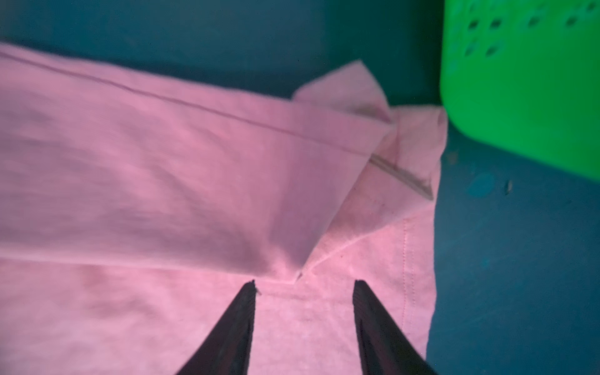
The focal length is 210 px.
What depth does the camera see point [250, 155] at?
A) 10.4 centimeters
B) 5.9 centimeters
A) 10.4 centimeters
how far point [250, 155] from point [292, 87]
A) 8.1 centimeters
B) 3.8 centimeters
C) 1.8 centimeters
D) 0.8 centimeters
B) 3.8 centimeters
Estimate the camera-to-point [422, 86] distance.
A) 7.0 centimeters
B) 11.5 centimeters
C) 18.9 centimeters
B) 11.5 centimeters
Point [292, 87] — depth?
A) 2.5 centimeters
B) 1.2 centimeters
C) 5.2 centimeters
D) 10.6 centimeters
D) 10.6 centimeters
